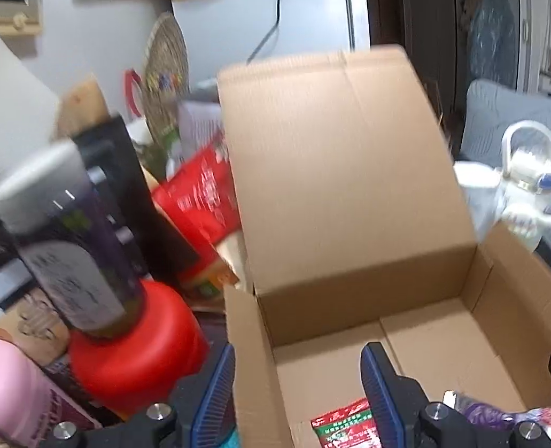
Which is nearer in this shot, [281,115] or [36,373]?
[36,373]

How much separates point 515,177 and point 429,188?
0.591ft

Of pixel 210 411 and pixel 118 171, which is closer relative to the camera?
pixel 210 411

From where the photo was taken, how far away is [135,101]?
0.68m

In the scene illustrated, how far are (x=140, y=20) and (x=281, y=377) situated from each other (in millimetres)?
881

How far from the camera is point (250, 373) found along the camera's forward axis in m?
0.20

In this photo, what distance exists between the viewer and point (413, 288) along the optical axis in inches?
12.33

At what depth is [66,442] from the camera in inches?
2.16

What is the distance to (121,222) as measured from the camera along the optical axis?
244 mm

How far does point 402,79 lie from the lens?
0.34 m

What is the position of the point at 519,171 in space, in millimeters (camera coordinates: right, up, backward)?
(324, 82, -349)

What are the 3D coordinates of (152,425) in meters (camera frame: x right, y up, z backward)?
(-0.032, -0.049, -0.066)

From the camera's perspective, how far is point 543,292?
20.7 centimetres

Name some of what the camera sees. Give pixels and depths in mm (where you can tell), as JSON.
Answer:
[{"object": "red container", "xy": [136, 345], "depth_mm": 183}, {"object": "pink can", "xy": [7, 393]}, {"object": "open cardboard box", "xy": [403, 329], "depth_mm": 318}, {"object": "dark jar", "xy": [66, 244], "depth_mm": 143}]

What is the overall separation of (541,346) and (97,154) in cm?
40.3

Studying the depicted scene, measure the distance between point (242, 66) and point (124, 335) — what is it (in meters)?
0.30

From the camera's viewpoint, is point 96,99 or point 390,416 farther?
point 96,99

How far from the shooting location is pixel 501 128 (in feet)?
1.98
